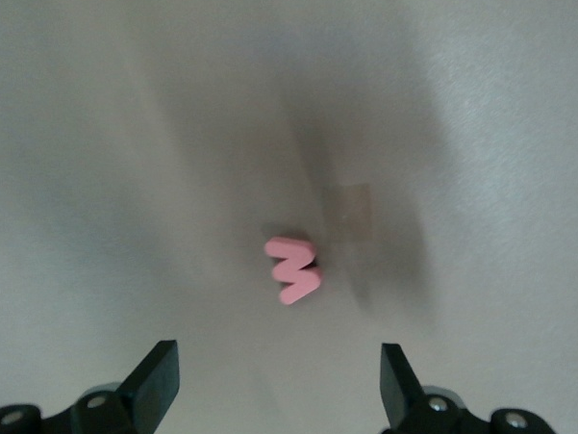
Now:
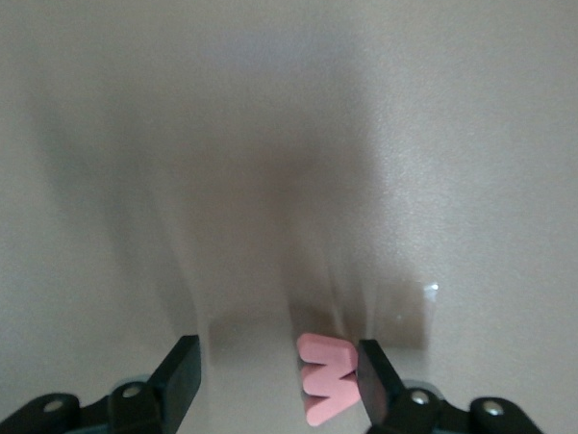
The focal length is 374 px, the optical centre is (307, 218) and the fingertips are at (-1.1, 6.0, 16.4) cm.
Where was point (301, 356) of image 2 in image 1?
[267, 253]
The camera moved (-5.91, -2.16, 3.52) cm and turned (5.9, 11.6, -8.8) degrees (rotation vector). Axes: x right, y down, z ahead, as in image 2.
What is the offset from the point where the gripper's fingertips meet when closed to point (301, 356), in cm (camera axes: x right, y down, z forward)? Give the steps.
In image 1: (267, 253)
Lens distortion: small
Corrected for the turn = (267, 253) rotated by (-5.9, -11.6, 8.8) degrees = (178, 282)
Parallax in x = 178 - 301 = -123 px
Pixels from centre = 178 - 307 = -129 px
Depth = (focal length · move right - pixels from centre · move ahead) / parallax = (374 · (-5.91) - (-129) · 3.52) / (-123) = (-2210.34 - (-454.08)) / (-123) = -1756.26 / (-123) = 14.3 cm
Right of the camera = (x - centre x) · depth / focal length = (301 - 307) · 14.3 / 374 = -0.2 cm
Down from the camera = (y - centre y) · depth / focal length = (356 - 218) · 14.3 / 374 = 5.3 cm
From the fingertips = (right, down, depth) - fingertips = (-0.2, 5.3, 14.3) - (-1.1, 6.0, 16.4) = (0.9, -0.7, -2.1) cm
Between the fingers? yes
